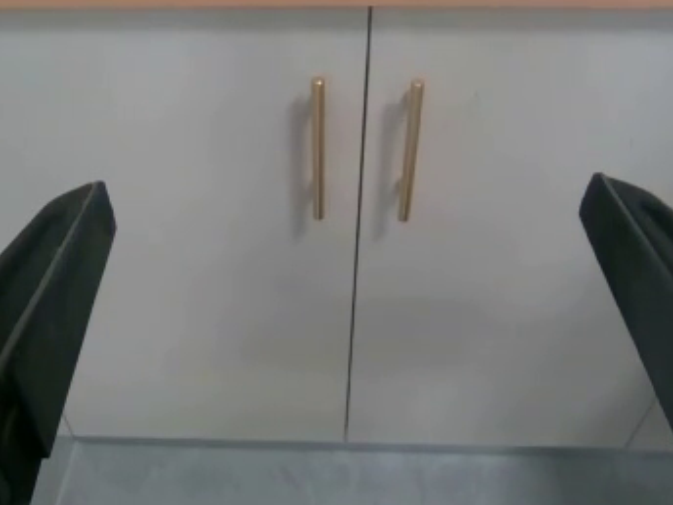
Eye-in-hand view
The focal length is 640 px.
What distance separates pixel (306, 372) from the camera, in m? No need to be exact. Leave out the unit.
0.83
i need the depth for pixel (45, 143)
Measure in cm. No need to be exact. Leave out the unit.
57
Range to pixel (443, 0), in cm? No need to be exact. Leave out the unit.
48
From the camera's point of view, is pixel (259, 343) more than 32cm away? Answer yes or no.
Yes.
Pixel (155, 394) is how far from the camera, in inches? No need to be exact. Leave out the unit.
34
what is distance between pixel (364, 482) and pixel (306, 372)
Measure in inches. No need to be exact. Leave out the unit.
12
